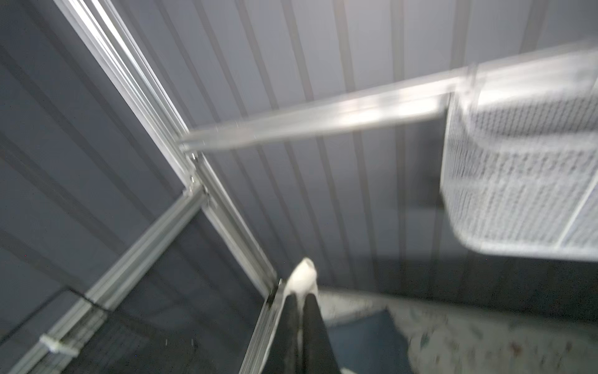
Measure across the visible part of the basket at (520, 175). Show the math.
Real size ≈ 14.2 cm
Edges: (519, 98), (519, 255)
Size in pixels = 255 − 98 = 157 px
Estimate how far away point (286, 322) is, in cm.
7.6
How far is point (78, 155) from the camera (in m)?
0.282
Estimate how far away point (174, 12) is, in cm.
27.6
